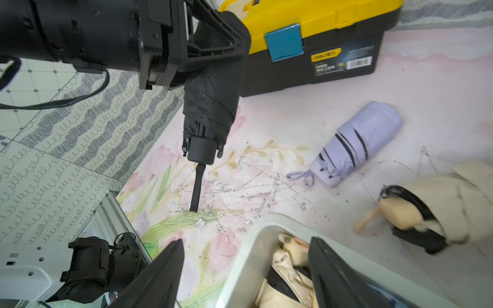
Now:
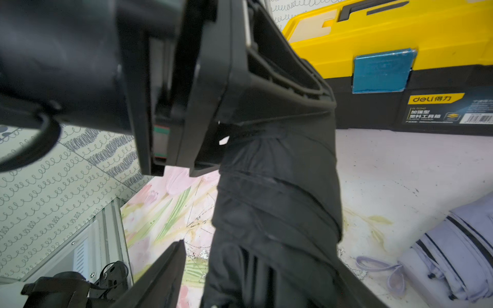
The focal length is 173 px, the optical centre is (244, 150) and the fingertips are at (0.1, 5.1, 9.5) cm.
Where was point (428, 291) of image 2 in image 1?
[320, 178]
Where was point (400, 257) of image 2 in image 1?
[309, 166]
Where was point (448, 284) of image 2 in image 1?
[328, 170]
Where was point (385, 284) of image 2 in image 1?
[303, 184]
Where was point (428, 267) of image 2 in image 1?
[320, 165]
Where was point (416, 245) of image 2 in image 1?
[317, 156]
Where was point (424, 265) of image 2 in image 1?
[319, 165]
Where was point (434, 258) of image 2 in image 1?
[323, 159]
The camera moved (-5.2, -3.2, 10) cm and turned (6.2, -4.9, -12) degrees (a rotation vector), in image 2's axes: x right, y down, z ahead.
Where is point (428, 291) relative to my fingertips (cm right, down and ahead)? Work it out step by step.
Same point in image 1: (320, 178)
Lens distortion: small
Without the rotation = (320, 178) rotated by (-6.2, 4.9, 12) degrees = (331, 217)
Shift in x = 331 - 428 = -97 px
Pixels from centre = 331 - 244 = 87 px
Depth = (focal length * move right - pixels from centre * move ahead) / shift = (173 * (-5.2) - 87 * 10) / (-97) = (-899.6 - 870) / (-97) = -1769.6 / (-97) = 18.2 cm
Right of the camera ~ 19.5 cm
Down from the camera ~ 13.9 cm
Offset = (right, down, depth) - fingertips = (19.5, 13.9, 18.2) - (0.1, 5.1, 9.5) = (19.4, 8.8, 8.7) cm
Between the fingers? no
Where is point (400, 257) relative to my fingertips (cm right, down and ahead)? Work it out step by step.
Same point in image 1: (309, 166)
Lens distortion: small
Without the rotation = (309, 166) rotated by (-6.2, 4.9, 12) degrees = (321, 202)
Shift in x = 321 - 400 = -79 px
Pixels from centre = 321 - 244 = 77 px
Depth = (focal length * move right - pixels from centre * move ahead) / shift = (173 * (-5.2) - 77 * 10) / (-79) = (-899.6 - 770) / (-79) = -1669.6 / (-79) = 21.1 cm
Right of the camera ~ 19.2 cm
Down from the camera ~ 12.3 cm
Offset = (right, down, depth) - fingertips = (19.2, 12.3, 21.1) - (0.1, 5.1, 9.5) = (19.1, 7.2, 11.6) cm
Between the fingers? no
